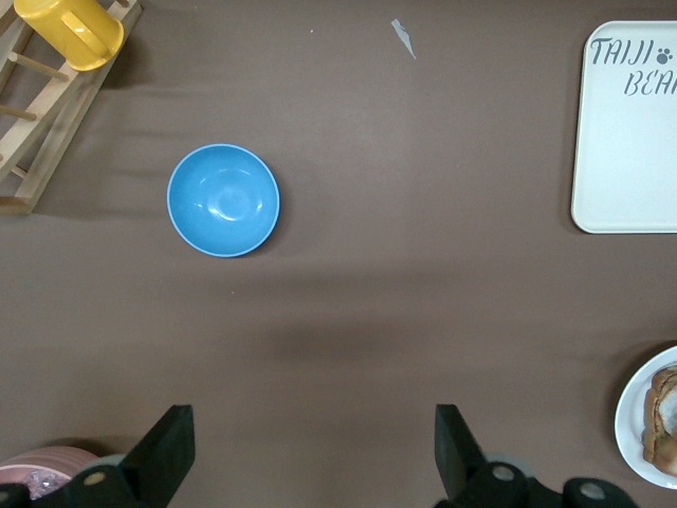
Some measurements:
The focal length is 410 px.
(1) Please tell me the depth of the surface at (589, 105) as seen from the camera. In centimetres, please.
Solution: 53.2 cm
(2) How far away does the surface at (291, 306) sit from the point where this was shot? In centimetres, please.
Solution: 56.6 cm
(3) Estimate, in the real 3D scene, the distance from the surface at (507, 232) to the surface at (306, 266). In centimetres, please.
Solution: 27.7 cm
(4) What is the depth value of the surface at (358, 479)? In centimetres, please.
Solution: 60.7 cm
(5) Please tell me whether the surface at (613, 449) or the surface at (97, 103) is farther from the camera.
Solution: the surface at (613, 449)
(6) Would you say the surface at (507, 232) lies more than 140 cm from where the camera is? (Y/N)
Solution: N
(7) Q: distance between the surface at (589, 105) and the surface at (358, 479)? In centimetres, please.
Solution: 61.4 cm
